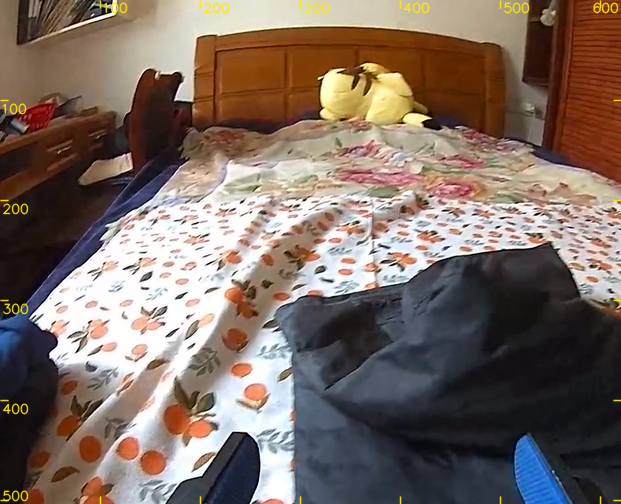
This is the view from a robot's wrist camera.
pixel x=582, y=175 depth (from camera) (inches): 38
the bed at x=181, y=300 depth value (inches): 19
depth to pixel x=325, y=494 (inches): 8
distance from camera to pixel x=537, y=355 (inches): 8
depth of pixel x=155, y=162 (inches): 48
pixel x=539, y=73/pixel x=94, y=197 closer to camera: pixel x=94, y=197
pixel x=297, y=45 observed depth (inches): 68
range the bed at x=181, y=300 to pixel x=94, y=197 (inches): 42
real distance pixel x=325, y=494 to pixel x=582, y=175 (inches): 44
